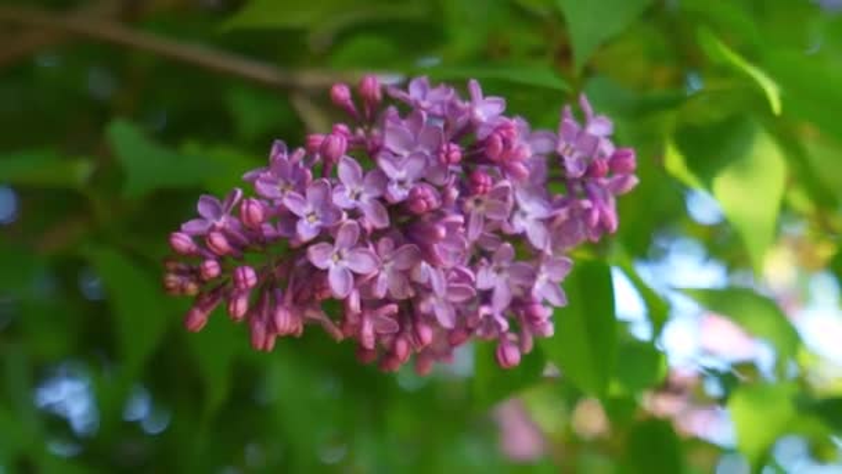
1. If I'm looking through this camera, how far away is the green leaf at (736, 176)?
(A) 218 mm
(B) 331 mm
(C) 503 mm
(D) 144 mm
(C) 503 mm
2. If I'm looking through this camera, how far away is point (474, 115)?
(A) 1409 mm
(B) 794 mm
(C) 448 mm
(D) 252 mm
(C) 448 mm
3. If I'm looking through this camera, how far away is point (247, 255)?
(A) 730 mm
(B) 160 mm
(C) 265 mm
(D) 440 mm
(D) 440 mm
